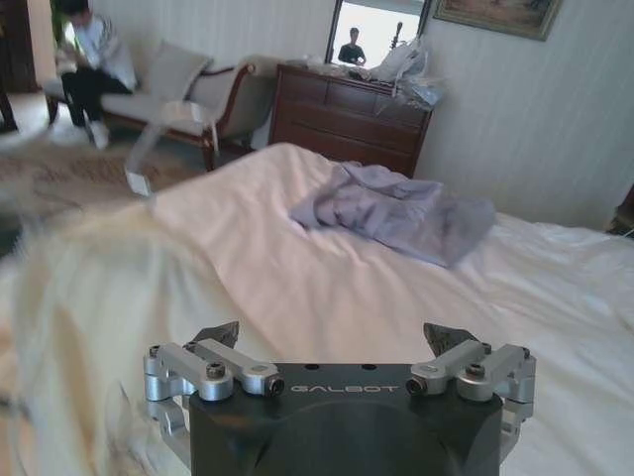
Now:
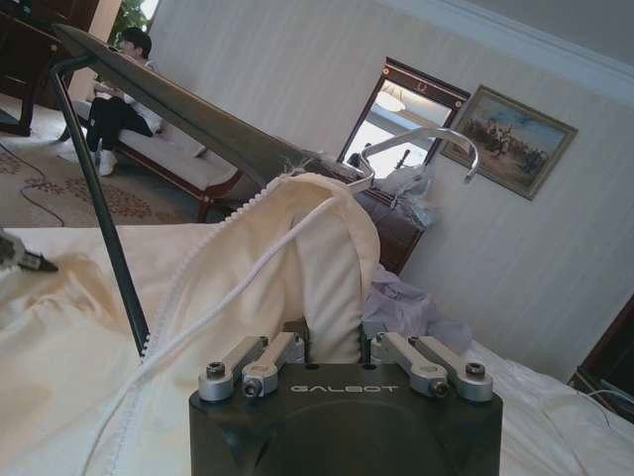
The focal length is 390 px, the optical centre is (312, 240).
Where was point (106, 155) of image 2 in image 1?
[97, 126]
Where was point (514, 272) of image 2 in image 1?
[537, 126]
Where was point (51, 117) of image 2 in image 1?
[30, 102]
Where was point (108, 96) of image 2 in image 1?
[74, 67]
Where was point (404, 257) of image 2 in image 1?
[418, 144]
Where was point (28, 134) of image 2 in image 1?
[16, 128]
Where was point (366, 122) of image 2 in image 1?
[344, 3]
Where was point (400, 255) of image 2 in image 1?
[413, 143]
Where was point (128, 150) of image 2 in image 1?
[114, 116]
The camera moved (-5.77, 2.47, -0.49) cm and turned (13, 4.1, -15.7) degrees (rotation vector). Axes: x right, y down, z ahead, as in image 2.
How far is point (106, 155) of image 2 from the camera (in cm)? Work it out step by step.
In image 1: (97, 126)
Lens distortion: small
Corrected for the turn = (97, 126) rotated by (-13, -4.1, 15.7) degrees = (100, 158)
Parallax in x = 100 - 106 = -6 px, too small to triangulate
Depth ≈ 303.7 cm
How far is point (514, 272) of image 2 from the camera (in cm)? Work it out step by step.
In image 1: (537, 126)
Lens distortion: small
Corrected for the turn = (537, 126) rotated by (-13, -4.1, 15.7) degrees = (506, 276)
Parallax in x = 506 - 514 = -8 px, too small to triangulate
Depth ≈ 309.6 cm
